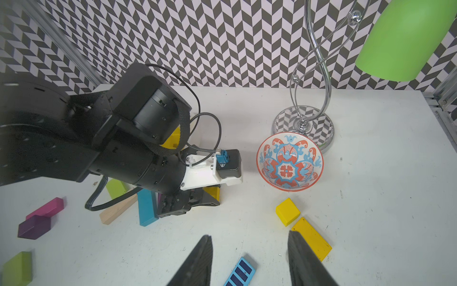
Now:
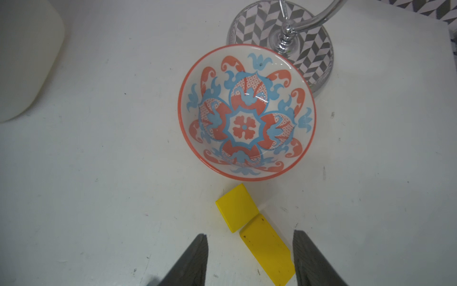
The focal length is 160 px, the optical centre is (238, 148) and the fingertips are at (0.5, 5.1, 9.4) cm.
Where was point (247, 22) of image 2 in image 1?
[279, 120]
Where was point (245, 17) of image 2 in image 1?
[278, 118]
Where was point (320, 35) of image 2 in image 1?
[327, 120]
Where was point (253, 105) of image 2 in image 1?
[289, 159]
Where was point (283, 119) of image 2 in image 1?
[308, 164]
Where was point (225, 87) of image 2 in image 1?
[274, 152]
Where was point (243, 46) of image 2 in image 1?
[281, 133]
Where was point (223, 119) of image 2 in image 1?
[274, 168]
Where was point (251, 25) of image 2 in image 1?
[282, 121]
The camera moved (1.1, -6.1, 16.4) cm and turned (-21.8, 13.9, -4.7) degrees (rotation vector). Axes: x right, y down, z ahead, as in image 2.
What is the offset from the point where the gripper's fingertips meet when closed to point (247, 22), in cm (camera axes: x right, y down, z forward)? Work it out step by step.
Same point in image 1: (279, 120)
Lens distortion: small, but non-square pixels can throw off triangulation
Depth by eye ≈ 21.4 cm
Right of the camera ≈ 1.2 cm
Down from the camera ≈ -15.8 cm
Offset = (right, down, depth) - fingertips = (1.2, -15.8, 21.4) - (0.5, 5.1, 9.4) = (0.7, -20.9, 12.0) cm
Is that point where the fingertips would close? no
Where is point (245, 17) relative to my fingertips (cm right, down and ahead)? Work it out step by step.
Same point in image 1: (278, 118)
Lens distortion: small, but non-square pixels can throw off triangulation
Depth by eye ≈ 21.7 cm
Right of the camera ≈ 1.0 cm
Down from the camera ≈ -16.6 cm
Offset = (right, down, depth) - fingertips = (1.0, -16.6, 21.7) - (0.5, 5.1, 9.4) = (0.5, -21.7, 12.3) cm
Is that point where the fingertips would close? no
